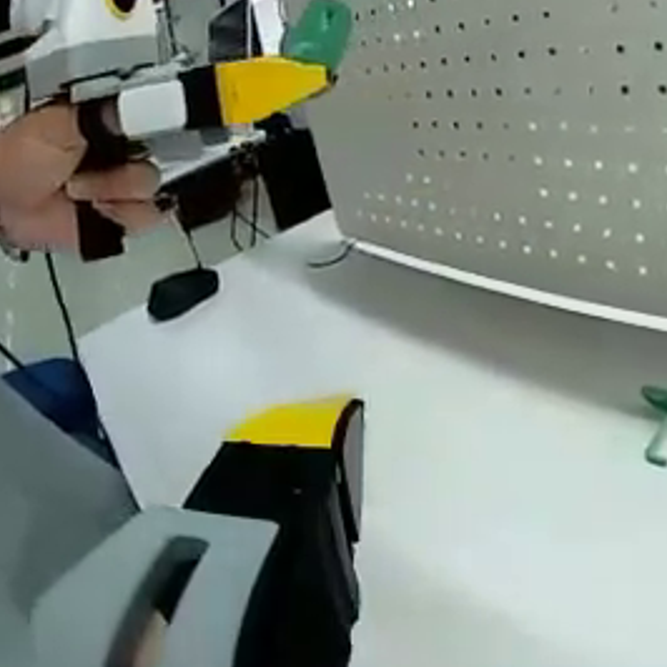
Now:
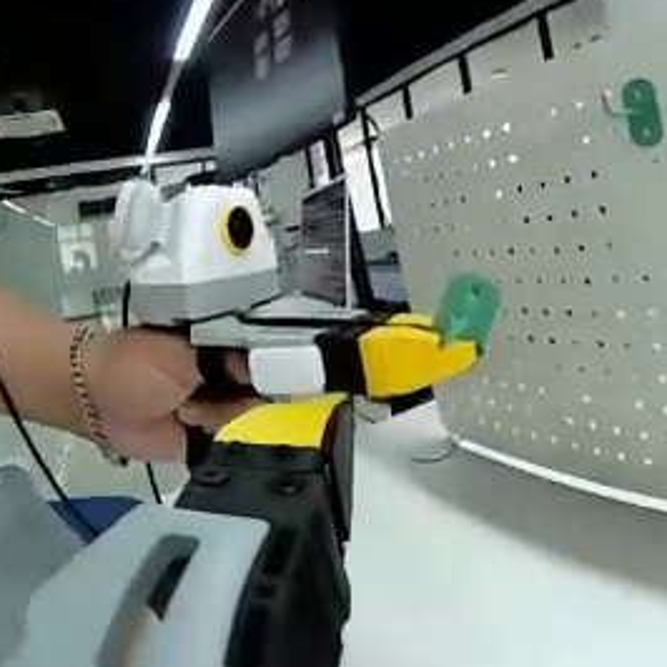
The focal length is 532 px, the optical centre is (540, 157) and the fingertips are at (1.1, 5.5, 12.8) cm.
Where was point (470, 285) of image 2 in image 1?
[324, 11]
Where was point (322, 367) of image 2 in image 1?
[183, 102]
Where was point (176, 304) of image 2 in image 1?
[60, 70]
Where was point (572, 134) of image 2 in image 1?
out of view
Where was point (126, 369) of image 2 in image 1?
[20, 151]
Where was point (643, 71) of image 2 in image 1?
out of view
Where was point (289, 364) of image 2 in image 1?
[154, 103]
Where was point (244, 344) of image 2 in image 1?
[116, 90]
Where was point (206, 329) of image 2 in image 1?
[86, 86]
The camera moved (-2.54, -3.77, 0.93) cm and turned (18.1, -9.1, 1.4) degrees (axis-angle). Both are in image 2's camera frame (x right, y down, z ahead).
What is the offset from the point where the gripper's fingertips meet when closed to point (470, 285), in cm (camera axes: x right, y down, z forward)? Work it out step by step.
Same point in image 1: (324, 11)
Lens distortion: too large to triangulate
Estimated depth: about 22.0 cm
Right of the camera: about -3.0 cm
Down from the camera: about 5.5 cm
From the fingertips = (right, down, depth) - fingertips = (-3.0, 5.5, 22.0) - (1.1, 5.5, 12.8) = (-4.1, 0.0, 9.2) cm
Would closing now pinch that exact spot? no
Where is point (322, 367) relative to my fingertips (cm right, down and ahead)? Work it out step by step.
Same point in image 1: (183, 102)
Lens distortion: too large to triangulate
Estimated depth: about 19.4 cm
Right of the camera: about -9.0 cm
Down from the camera: about 8.7 cm
From the fingertips = (right, down, depth) - fingertips = (-9.0, 8.7, 19.4) - (1.1, 5.5, 12.8) = (-10.1, 3.2, 6.6) cm
Would closing now pinch that exact spot? no
